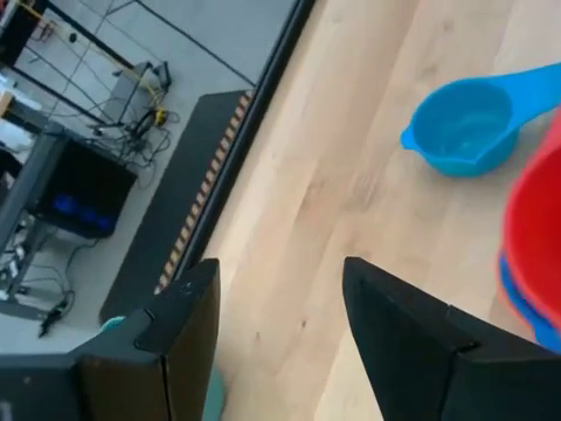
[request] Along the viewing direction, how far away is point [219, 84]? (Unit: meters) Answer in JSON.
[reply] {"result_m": 2.300}
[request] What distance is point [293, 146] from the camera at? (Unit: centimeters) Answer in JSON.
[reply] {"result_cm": 44.5}
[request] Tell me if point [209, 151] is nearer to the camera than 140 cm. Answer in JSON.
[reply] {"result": false}
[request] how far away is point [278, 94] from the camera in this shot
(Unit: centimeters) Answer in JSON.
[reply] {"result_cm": 50.2}
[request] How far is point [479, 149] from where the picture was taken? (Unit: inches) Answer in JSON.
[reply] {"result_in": 12.5}
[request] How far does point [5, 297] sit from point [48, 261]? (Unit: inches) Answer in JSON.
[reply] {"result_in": 16.3}
